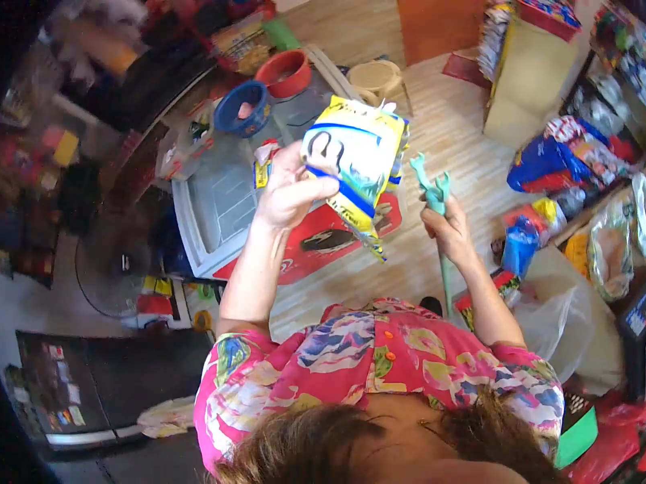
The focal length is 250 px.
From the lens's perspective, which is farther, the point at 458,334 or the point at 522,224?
the point at 522,224

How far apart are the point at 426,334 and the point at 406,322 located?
0.042 m

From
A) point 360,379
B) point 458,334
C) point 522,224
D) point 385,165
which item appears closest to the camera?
point 385,165

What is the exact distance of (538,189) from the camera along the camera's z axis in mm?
898

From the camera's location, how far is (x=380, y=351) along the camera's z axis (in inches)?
10.24

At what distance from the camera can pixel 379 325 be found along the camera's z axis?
313mm

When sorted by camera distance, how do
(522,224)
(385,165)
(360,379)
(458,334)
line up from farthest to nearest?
(522,224), (458,334), (360,379), (385,165)

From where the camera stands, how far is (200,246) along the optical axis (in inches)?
31.30

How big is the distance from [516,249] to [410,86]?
1.365m

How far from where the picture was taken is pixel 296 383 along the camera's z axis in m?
0.218

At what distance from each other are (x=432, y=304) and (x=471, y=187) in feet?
2.310

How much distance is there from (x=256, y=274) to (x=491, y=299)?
13.40 inches

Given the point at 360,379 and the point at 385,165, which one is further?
the point at 360,379

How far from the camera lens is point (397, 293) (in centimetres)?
142.0

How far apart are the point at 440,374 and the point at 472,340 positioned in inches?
3.43

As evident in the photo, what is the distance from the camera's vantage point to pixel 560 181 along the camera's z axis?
2.379 feet

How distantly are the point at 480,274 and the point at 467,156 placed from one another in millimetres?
1256

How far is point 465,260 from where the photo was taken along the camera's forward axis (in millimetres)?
302

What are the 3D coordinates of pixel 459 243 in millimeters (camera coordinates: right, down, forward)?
(180, 2, 293)

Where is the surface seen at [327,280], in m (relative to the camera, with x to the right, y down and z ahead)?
(0.024, 0.214, 1.378)

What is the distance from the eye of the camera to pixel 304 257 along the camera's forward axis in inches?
40.23

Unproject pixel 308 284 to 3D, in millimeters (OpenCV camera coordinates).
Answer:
(-84, 235, 1379)
